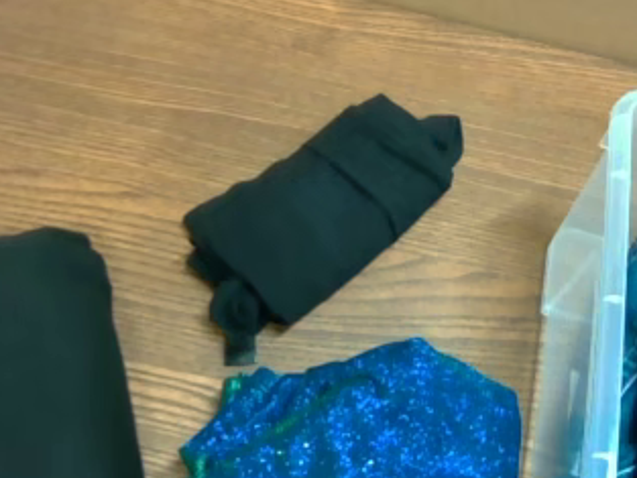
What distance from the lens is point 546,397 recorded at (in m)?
0.421

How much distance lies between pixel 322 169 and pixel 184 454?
0.209 m

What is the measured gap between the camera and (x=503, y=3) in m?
0.593

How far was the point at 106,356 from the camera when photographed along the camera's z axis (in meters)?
0.365

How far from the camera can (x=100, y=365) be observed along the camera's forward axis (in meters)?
0.360

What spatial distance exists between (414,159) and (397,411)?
19.6 centimetres

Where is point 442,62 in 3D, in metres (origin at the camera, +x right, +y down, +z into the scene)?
(0.109, -0.153, 0.585)

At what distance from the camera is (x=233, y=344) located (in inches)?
16.49

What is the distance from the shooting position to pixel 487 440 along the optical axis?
1.152ft

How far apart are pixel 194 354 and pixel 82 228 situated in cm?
12.0

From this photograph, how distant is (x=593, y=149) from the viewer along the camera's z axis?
1.813 feet

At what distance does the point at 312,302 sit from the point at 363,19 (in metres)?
0.298

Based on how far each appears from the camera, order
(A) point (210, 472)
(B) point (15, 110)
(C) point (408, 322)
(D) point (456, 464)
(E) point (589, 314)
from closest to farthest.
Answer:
(A) point (210, 472) < (D) point (456, 464) < (E) point (589, 314) < (C) point (408, 322) < (B) point (15, 110)

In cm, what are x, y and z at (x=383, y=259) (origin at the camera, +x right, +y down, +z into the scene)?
(4.7, 1.5, 47.1)

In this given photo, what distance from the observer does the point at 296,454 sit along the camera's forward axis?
321 millimetres

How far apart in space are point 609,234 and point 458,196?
0.178m

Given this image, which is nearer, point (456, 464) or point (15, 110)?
point (456, 464)

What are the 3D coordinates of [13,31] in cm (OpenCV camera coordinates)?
(-23.9, -16.2, 54.0)

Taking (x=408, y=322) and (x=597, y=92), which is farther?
(x=597, y=92)

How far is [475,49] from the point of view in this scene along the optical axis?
0.598 m

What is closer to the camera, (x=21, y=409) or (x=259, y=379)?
(x=21, y=409)

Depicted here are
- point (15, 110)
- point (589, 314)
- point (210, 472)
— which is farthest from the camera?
point (15, 110)

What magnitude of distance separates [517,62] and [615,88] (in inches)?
3.63
